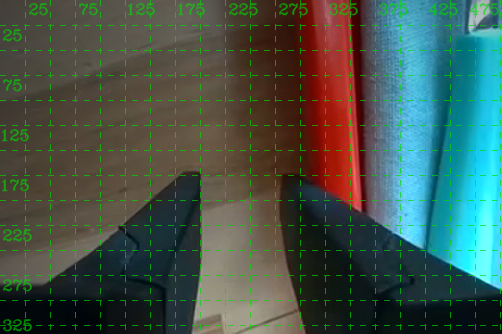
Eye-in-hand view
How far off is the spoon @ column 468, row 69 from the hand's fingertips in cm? roughly 6.0 centimetres
